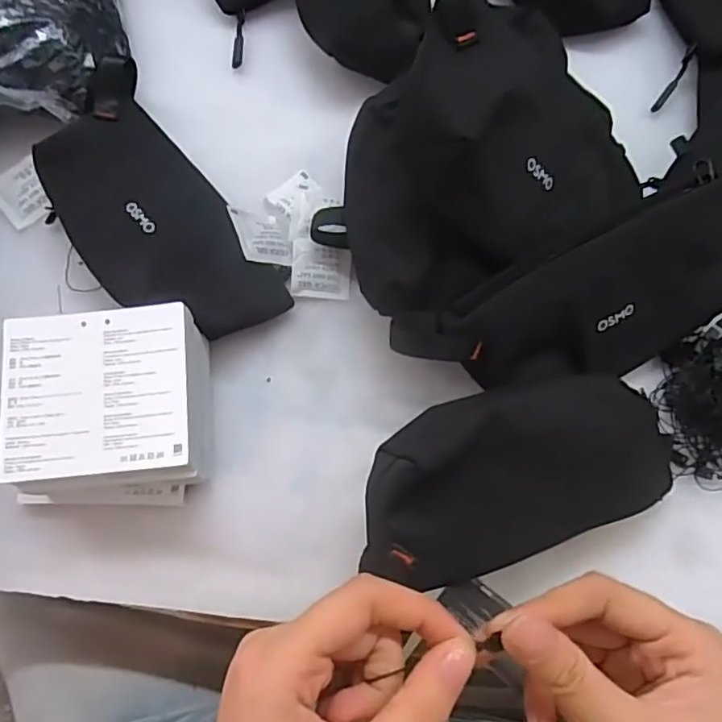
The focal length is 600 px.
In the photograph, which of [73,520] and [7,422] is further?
[73,520]

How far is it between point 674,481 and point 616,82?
29.5 centimetres

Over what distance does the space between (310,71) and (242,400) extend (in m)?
0.254

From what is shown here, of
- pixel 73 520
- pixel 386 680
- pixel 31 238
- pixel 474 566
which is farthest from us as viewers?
pixel 31 238

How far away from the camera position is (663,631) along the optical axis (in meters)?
0.216

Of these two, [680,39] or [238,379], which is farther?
[680,39]

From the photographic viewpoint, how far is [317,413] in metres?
0.385

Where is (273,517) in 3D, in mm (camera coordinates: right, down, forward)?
(-54, 97, 371)

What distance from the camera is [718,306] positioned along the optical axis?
369 millimetres

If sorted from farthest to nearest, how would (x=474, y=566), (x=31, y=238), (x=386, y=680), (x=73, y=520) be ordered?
1. (x=31, y=238)
2. (x=73, y=520)
3. (x=474, y=566)
4. (x=386, y=680)

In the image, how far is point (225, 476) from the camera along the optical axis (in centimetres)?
37.3

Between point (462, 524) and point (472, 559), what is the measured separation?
2.1cm

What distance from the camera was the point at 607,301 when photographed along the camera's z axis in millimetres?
350

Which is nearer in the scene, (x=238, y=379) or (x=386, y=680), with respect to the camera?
(x=386, y=680)

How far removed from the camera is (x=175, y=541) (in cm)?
36.3

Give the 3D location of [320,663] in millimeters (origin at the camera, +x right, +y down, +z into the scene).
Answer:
(-14, 101, 199)

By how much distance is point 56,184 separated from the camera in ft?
1.237

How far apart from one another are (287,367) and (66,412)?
0.433 feet

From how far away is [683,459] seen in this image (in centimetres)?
36.9

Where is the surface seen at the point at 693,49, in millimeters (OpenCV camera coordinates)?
(238, -223, 427)

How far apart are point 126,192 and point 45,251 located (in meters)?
0.081

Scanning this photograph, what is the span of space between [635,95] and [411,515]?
36.2 centimetres

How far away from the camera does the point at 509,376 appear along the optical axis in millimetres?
348
